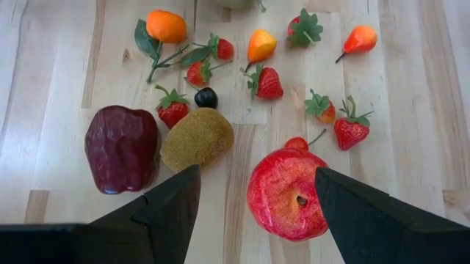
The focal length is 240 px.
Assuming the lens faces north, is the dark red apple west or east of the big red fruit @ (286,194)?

west

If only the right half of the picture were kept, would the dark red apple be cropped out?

yes

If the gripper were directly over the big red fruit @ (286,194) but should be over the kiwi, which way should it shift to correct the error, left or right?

left

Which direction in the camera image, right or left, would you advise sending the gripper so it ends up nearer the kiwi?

left

